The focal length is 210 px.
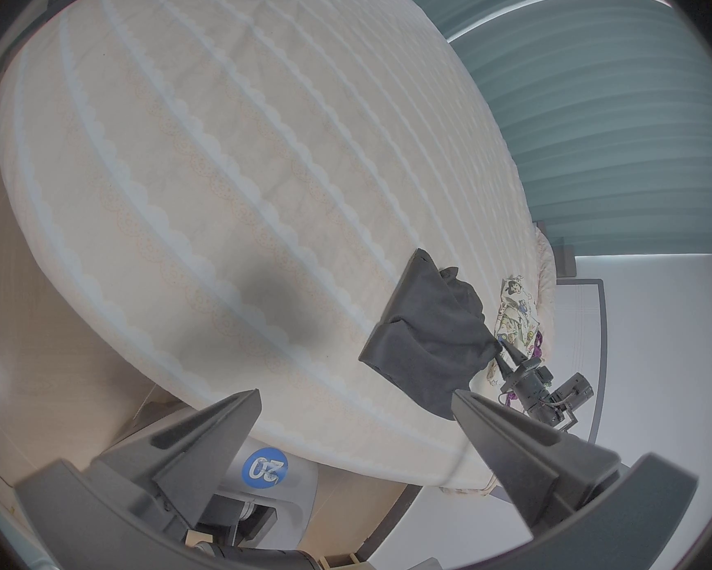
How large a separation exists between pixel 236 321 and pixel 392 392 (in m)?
0.22

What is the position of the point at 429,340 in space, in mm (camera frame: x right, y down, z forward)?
(104, 78, 285)

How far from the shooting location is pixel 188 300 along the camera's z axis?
14.0 centimetres

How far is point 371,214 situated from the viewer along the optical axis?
25.8 centimetres

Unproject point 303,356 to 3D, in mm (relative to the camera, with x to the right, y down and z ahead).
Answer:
(-51, 69, 197)

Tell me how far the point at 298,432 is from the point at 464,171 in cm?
59.1

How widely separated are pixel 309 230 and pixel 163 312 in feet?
0.49

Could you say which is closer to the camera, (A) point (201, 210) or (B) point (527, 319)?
(A) point (201, 210)

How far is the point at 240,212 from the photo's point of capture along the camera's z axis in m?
0.17

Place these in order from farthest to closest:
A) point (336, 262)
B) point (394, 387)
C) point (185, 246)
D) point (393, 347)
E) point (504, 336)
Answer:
point (504, 336) > point (394, 387) > point (393, 347) > point (336, 262) > point (185, 246)

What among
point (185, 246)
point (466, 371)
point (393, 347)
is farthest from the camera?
point (466, 371)

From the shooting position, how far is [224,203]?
6.19 inches

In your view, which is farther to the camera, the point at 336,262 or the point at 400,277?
the point at 400,277

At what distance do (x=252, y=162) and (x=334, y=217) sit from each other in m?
0.10

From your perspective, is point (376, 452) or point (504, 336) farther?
point (504, 336)

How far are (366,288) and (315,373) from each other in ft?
0.36

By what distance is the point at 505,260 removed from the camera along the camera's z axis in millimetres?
607

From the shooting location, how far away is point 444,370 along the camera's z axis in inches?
12.14

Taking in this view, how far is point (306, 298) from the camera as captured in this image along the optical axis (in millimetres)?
202

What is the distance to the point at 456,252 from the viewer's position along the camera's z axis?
38.9 cm

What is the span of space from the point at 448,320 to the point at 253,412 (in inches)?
11.20

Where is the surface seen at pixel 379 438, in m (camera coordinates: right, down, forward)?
(0.033, 0.215, 0.256)

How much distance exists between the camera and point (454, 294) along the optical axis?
0.35m
